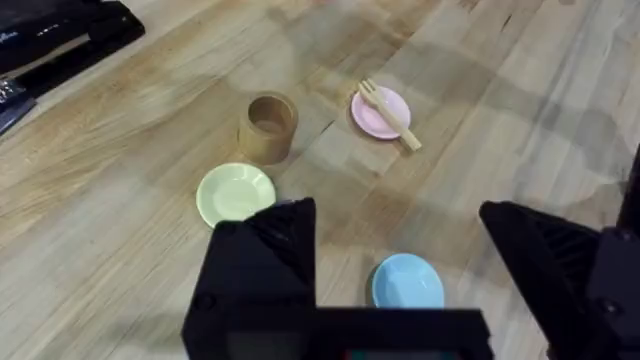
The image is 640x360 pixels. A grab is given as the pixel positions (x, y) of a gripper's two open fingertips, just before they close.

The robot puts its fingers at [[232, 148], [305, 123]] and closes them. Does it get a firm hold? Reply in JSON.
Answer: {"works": true}

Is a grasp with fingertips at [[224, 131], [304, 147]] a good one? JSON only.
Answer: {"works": true}

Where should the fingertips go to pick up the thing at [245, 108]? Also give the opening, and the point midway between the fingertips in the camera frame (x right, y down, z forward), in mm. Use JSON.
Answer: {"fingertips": [[229, 123], [302, 138]], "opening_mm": 80, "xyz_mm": [-55, -58, 395]}

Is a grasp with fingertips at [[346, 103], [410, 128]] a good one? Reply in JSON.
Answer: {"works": true}

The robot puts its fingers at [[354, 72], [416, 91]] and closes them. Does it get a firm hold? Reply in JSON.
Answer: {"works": false, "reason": "misses"}

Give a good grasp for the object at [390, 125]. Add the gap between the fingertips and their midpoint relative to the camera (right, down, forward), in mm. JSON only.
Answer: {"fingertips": [[345, 108], [411, 123]], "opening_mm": 90, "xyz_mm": [80, -87, 469]}

